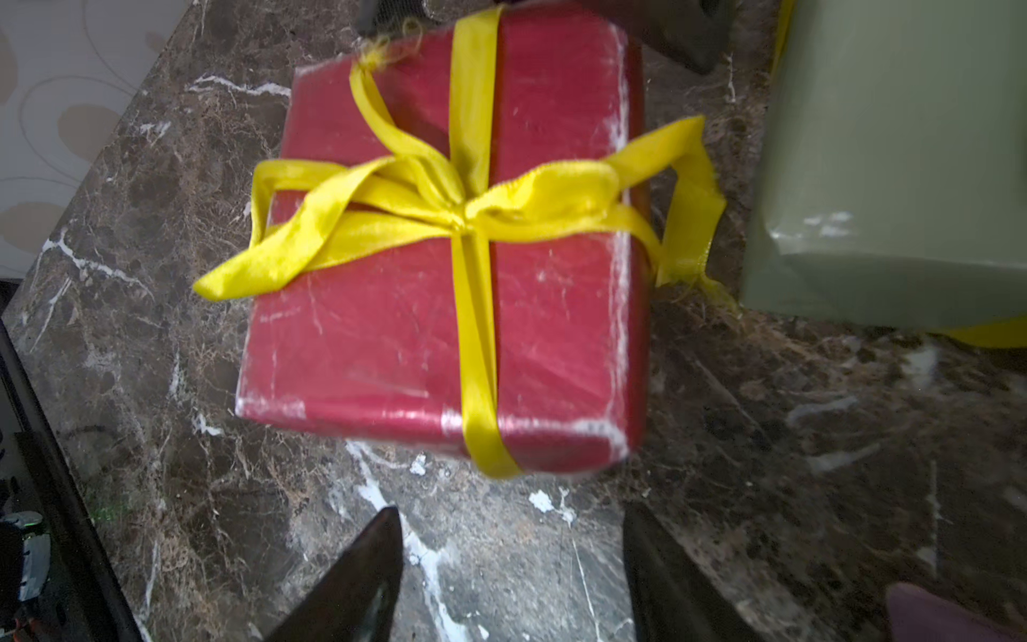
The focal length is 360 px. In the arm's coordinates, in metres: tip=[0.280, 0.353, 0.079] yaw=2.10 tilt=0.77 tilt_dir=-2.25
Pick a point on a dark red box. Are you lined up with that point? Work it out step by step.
Dark red box: pixel (388, 343)
Going straight down, the gripper lands at: (561, 481)
Error right in the picture: about -0.031 m
Error up in the picture: about 0.044 m
Picture right, in the arm's axes = (cos(yaw), sin(yaw)) = (cos(2.10), sin(2.10)) = (-0.505, 0.863)
Picture up, in the arm's axes = (-sin(yaw), cos(yaw)) = (-0.863, -0.505)
Move = error right * picture right + error up * picture up = -0.031 * (-0.505, 0.863) + 0.044 * (-0.863, -0.505) = (-0.022, -0.049) m
New position = tip + move = (0.280, 0.353) + (-0.022, -0.049) = (0.258, 0.304) m
Length of the move = sqrt((-0.022)^2 + (-0.049)^2) = 0.054 m
Lined up (within 0.02 m)? 0.054 >= 0.02, so no
